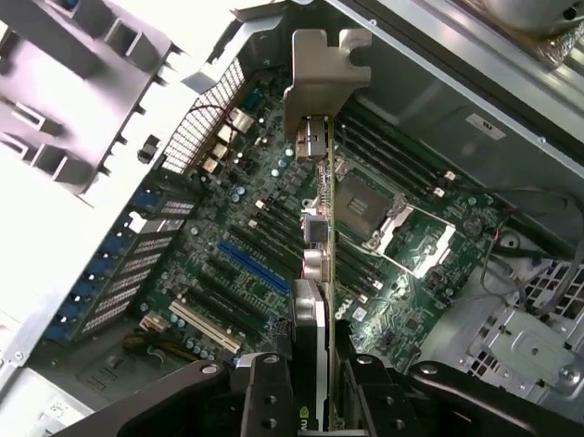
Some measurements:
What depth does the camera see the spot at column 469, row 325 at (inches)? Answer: 15.9 in or so.
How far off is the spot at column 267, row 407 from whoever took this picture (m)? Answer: The camera is 0.080 m from the spot at column 267, row 407.
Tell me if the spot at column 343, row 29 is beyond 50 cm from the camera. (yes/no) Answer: No
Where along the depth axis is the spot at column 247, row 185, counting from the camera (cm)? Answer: The spot at column 247, row 185 sits about 39.4 cm away.
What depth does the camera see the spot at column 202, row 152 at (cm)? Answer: 36.9 cm or so.
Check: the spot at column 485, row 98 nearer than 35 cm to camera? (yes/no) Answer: Yes
